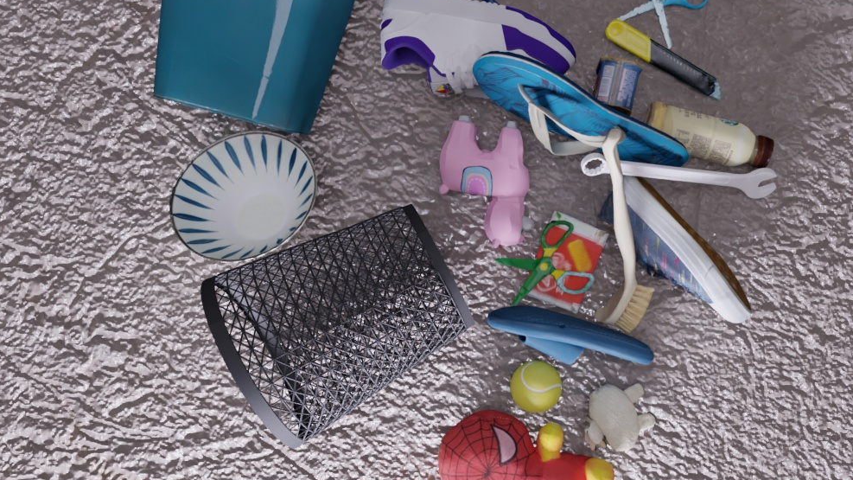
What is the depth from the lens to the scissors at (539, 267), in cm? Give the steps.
Edges: (511, 303), (592, 274)
Real size across the line of sight ≈ 10.7 cm
Size in the image = √((592 − 511)² + (303 − 274)²) = 86 px
Focal length ≈ 790 px
Distance = focal length × real size ÷ size in the image = 790 × 10.7 ÷ 86 = 98.3 cm
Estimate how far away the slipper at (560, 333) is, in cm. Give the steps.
Edges: (489, 314), (653, 351)
Real size across the line of sight ≈ 20.8 cm
Size in the image = √((653 − 489)² + (351 − 314)²) = 168 px
Distance = focal length × real size ÷ size in the image = 790 × 20.8 ÷ 168 = 97.8 cm
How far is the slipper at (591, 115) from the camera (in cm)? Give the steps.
Edges: (475, 62), (683, 166)
Real size across the line of sight ≈ 27.8 cm
Size in the image = √((683 − 475)² + (166 − 62)²) = 233 px
Distance = focal length × real size ÷ size in the image = 790 × 27.8 ÷ 233 = 94.3 cm
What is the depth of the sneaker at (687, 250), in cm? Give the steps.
Edges: (624, 187), (750, 314)
Real size across the line of sight ≈ 22.7 cm
Size in the image = √((750 − 624)² + (314 − 187)²) = 179 px
Distance = focal length × real size ÷ size in the image = 790 × 22.7 ÷ 179 = 100.2 cm
